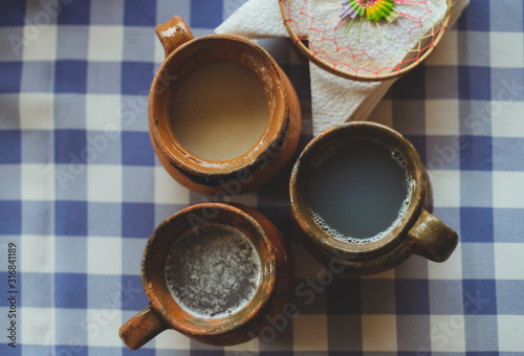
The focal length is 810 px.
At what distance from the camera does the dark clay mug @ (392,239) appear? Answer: About 46.9 cm.
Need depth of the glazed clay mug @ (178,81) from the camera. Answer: About 51.8 cm.
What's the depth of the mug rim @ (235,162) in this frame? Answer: About 50.1 cm.
